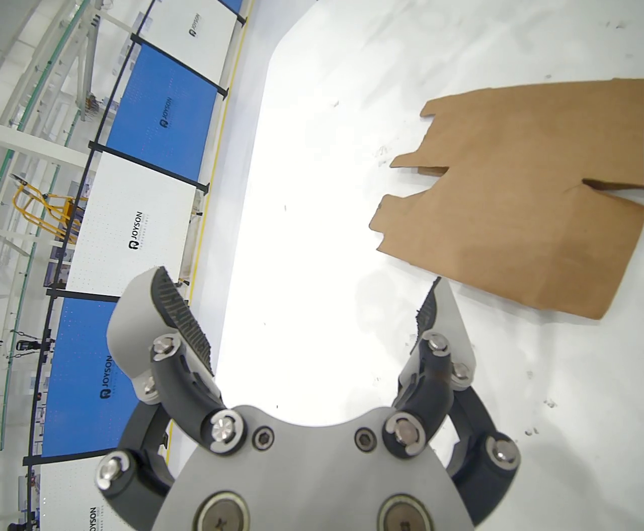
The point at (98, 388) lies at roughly 2042 millimetres from the camera.
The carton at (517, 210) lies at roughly 146 millimetres from the camera.
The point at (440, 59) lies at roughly 225 millimetres from the camera.
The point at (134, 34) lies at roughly 2349 millimetres from the camera.
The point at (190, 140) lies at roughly 2749 millimetres from the camera.
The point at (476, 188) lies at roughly 165 millimetres from the camera.
